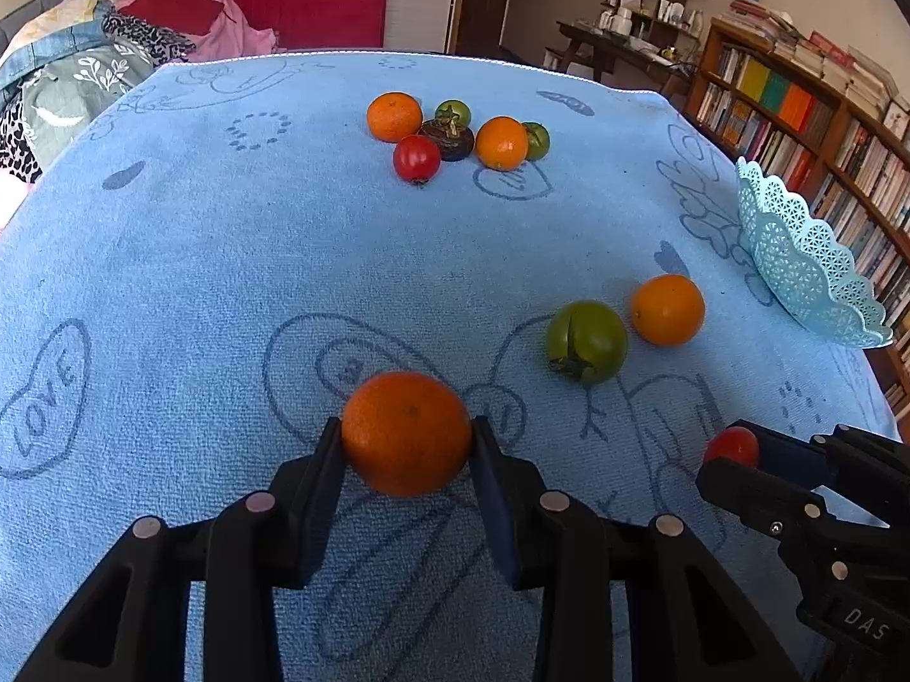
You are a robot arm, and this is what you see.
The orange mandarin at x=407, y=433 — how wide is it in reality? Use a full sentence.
The span of the orange mandarin at x=407, y=433 from edge to edge is 3.8 cm.
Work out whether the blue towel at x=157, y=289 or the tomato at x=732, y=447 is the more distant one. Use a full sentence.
When the blue towel at x=157, y=289 and the tomato at x=732, y=447 are compared by camera distance, the farther is the blue towel.
